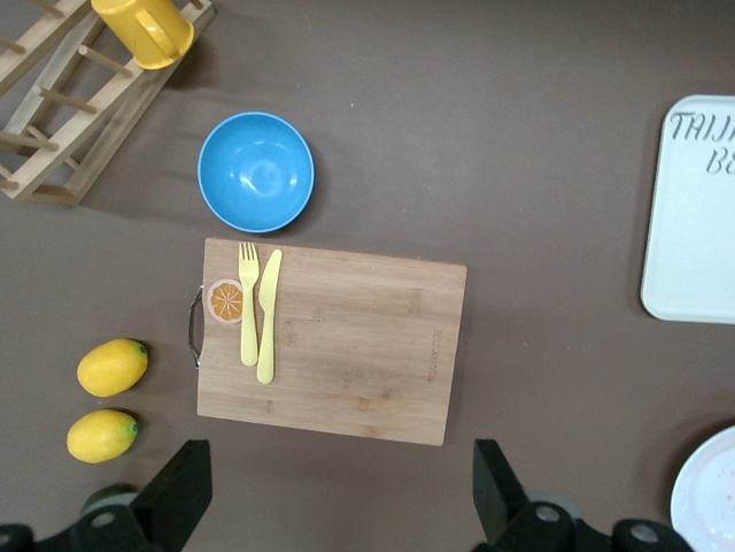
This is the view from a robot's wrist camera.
* **pixel (350, 138) range from camera (cm):** 54.5
* **pixel (354, 37) distance to camera (cm):** 53.0
* **pixel (98, 429) z distance from camera (cm):** 55.8
* **distance between pixel (668, 177) and pixel (98, 429) (cm):** 77.2
